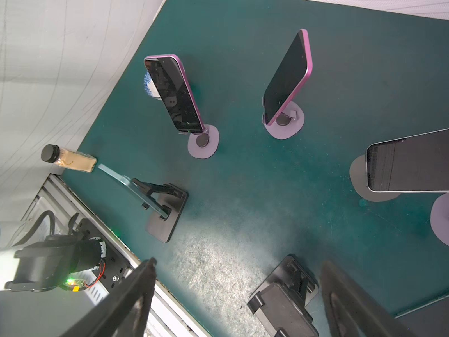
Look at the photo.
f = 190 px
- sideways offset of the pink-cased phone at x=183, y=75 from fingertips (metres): left by 0.088
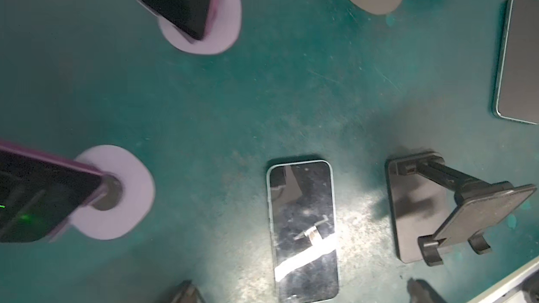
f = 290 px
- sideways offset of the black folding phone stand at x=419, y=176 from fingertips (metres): right by 0.137
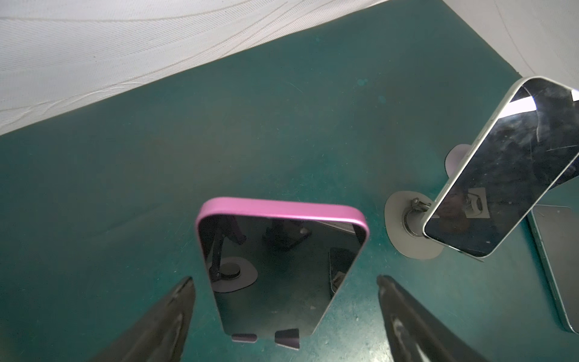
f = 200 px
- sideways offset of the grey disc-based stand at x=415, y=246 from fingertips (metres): right by 0.162
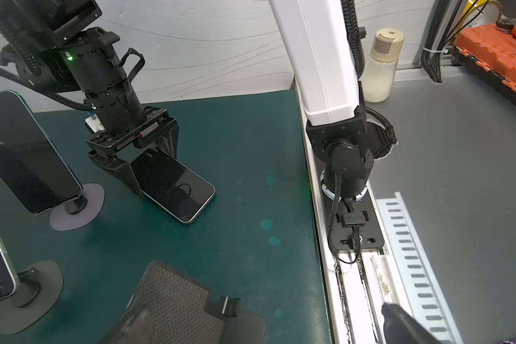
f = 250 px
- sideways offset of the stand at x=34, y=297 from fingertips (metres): left by 0.300
